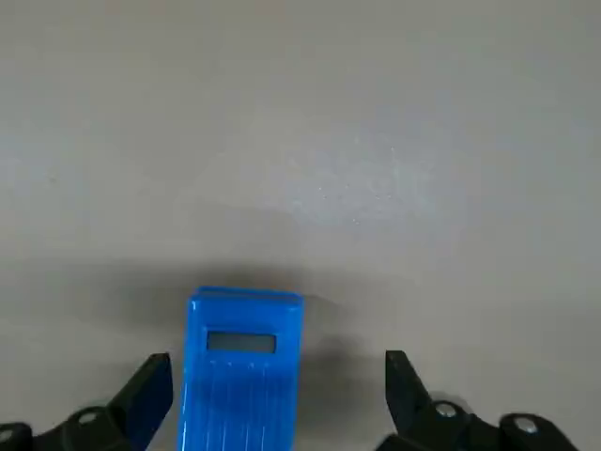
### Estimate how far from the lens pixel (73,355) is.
0.191 metres.

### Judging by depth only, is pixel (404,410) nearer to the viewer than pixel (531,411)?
Yes.

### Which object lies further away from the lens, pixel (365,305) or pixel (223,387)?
Pixel (365,305).

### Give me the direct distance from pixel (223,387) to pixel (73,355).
0.091 metres.

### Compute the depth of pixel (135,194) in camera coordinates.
0.194 metres.

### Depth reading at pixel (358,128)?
0.197 metres.

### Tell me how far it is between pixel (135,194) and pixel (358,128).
0.125 metres.

